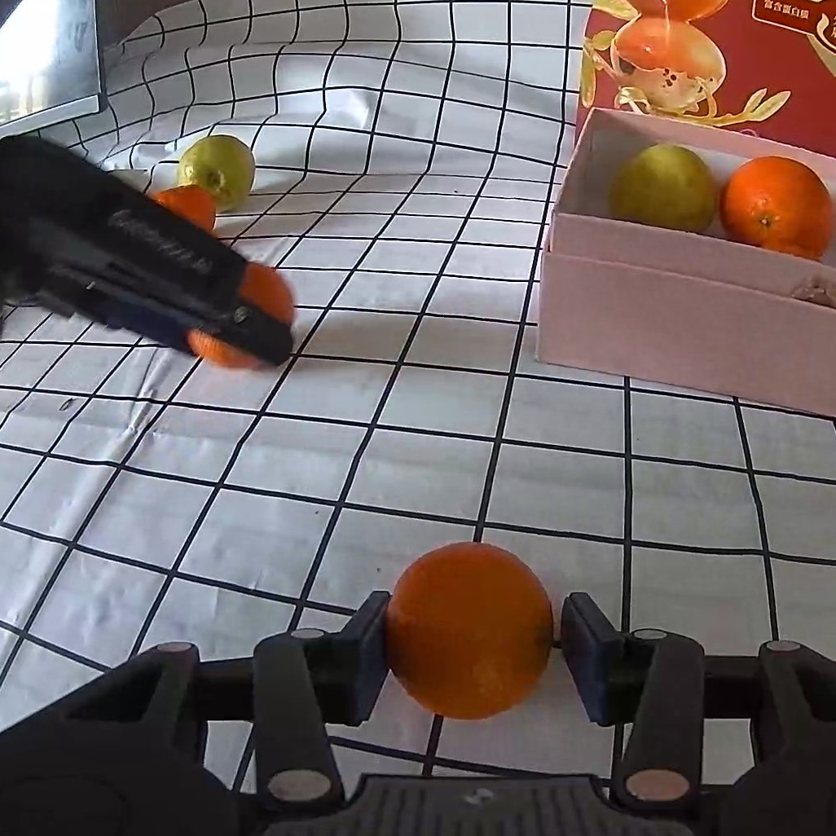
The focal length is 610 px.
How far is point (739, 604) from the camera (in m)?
0.170
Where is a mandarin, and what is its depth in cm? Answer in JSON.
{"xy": [469, 618], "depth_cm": 12.1}
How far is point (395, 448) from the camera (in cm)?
21.6
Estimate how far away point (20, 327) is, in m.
0.290
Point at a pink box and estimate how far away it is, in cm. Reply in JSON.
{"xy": [705, 313], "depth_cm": 21.4}
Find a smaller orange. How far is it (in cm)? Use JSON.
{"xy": [777, 206], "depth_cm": 27.3}
